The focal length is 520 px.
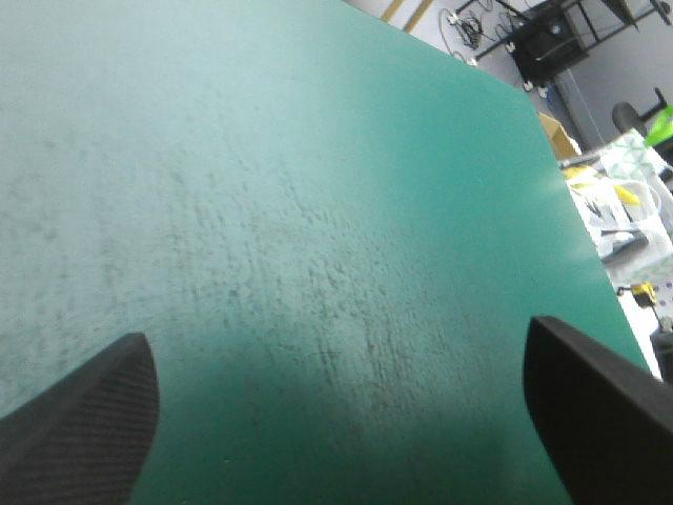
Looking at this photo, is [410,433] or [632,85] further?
[632,85]

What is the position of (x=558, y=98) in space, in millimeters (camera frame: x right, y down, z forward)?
(2217, -1257, 5135)

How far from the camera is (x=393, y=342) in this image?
1.375 ft

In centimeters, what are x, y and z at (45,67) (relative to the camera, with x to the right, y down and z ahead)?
(-16.5, -9.1, 30.2)

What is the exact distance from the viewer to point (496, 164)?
2.417 ft

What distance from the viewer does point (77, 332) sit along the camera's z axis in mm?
255

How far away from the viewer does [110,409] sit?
0.098 m

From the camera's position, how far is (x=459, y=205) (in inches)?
23.68

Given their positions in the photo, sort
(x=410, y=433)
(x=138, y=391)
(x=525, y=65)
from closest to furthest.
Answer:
(x=138, y=391), (x=410, y=433), (x=525, y=65)

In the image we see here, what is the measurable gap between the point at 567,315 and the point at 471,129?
10.95 inches

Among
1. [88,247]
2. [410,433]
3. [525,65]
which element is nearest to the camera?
[88,247]

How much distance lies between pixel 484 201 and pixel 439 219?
0.427 feet

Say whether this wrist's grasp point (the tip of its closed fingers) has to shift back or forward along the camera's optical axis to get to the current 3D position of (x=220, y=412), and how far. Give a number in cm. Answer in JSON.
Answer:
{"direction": "forward", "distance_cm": 17.0}

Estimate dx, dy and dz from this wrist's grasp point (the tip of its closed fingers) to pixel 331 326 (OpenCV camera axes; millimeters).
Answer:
(-2, 41, 257)

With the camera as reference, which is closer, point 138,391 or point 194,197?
point 138,391

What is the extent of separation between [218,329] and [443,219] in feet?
1.051

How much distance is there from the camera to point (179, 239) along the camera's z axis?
317mm

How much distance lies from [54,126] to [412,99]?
0.432 m

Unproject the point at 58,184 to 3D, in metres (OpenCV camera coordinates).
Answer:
(-0.146, -0.022, 0.279)

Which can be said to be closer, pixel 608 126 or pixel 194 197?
pixel 194 197

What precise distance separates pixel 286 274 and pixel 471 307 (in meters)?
0.239

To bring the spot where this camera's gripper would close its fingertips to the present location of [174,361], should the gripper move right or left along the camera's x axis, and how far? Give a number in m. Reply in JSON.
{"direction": "left", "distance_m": 0.087}

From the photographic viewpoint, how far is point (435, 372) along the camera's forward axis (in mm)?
440

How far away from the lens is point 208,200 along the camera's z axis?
0.346m

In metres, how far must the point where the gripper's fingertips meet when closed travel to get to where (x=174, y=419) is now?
0.185

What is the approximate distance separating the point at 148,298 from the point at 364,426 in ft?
0.569

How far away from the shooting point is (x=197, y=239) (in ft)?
1.071
